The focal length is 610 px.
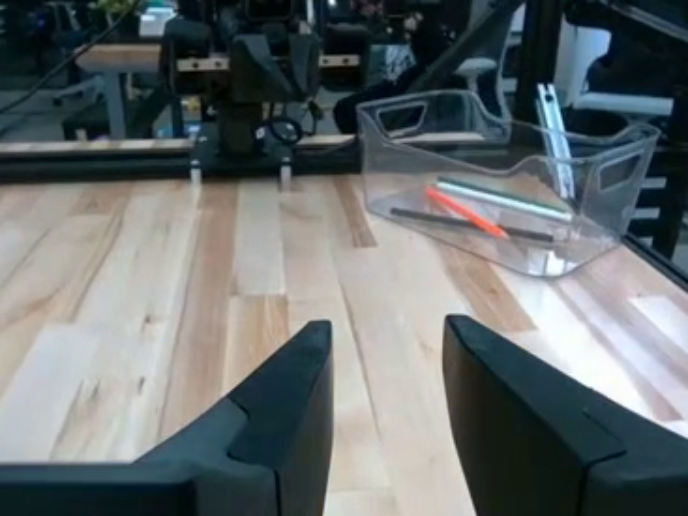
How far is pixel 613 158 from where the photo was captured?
1.581 feet

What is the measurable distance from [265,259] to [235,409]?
0.469 metres

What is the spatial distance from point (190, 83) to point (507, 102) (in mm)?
419

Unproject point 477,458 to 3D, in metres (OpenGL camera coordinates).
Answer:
(0.019, -0.029, -0.089)

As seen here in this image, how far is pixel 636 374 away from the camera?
39.6cm

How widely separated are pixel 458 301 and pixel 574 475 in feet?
1.389

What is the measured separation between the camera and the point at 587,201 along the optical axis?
48.6cm

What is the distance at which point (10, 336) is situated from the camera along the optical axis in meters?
0.419

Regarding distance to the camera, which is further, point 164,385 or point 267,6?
point 267,6

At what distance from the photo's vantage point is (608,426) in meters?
0.066

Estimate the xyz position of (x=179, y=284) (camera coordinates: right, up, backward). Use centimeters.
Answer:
(-13.5, -2.1, -49.3)

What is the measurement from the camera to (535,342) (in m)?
0.428

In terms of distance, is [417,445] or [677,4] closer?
[417,445]

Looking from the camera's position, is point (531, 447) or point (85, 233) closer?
point (531, 447)

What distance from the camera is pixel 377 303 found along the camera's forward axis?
47.3 cm

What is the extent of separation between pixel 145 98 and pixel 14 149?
1535 millimetres

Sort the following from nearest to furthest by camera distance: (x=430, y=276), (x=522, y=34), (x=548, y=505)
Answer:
(x=548, y=505), (x=430, y=276), (x=522, y=34)

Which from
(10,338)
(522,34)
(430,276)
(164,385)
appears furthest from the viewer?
(522,34)

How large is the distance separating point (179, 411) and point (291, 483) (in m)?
0.311

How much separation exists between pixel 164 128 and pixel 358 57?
6.862 feet

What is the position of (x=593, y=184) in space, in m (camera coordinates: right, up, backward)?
(0.194, 0.057, -0.476)

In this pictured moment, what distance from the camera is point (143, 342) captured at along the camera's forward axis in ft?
1.372

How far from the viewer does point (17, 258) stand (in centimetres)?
53.0
